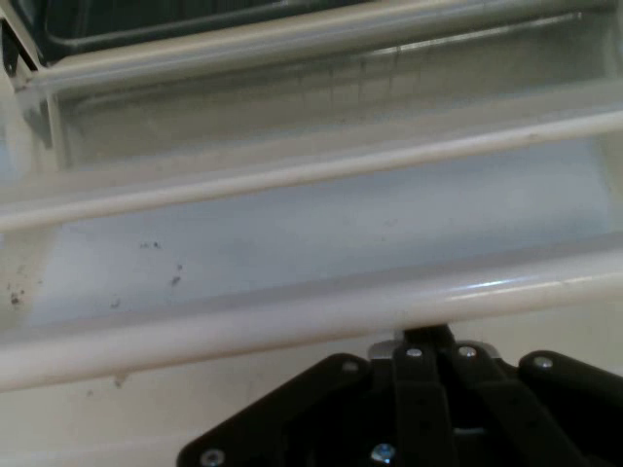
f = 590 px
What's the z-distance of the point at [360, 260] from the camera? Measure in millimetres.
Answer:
334 millimetres
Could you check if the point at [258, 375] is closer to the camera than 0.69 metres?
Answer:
Yes
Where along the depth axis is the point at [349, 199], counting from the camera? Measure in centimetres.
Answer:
36.1 centimetres
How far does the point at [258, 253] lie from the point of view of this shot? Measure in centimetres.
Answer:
34.7 centimetres
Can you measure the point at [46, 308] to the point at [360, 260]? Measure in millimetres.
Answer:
183 millimetres
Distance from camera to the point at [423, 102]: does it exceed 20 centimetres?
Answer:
Yes
